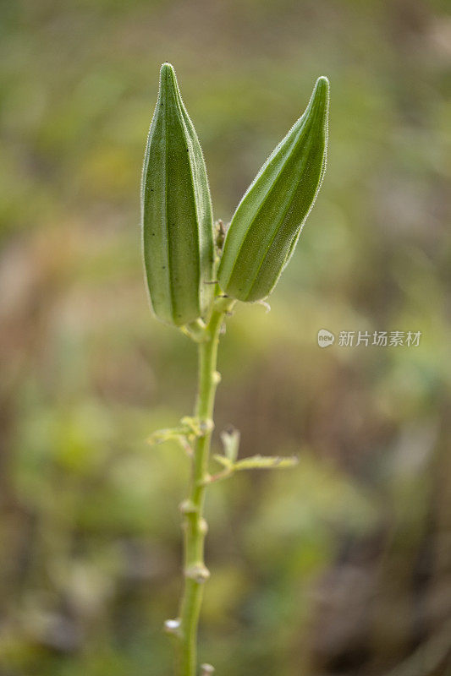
> what length is the green okra pod at (177, 213)
roughly 118 millimetres
> For the green okra pod at (177, 213), is its width over 20 millimetres? Reply YES or NO.
YES
> how far away is the green okra pod at (177, 213) from the camera in this shot
roughly 449 millimetres
